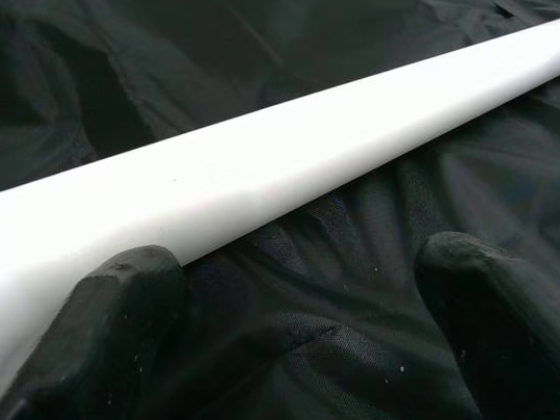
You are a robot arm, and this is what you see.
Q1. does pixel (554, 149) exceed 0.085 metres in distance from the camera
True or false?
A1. true

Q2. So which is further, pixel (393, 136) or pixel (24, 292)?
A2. pixel (393, 136)

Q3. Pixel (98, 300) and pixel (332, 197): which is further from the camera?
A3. pixel (332, 197)

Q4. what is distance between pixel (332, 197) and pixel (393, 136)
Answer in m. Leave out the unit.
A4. 0.031

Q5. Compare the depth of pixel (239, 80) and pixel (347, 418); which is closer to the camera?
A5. pixel (347, 418)

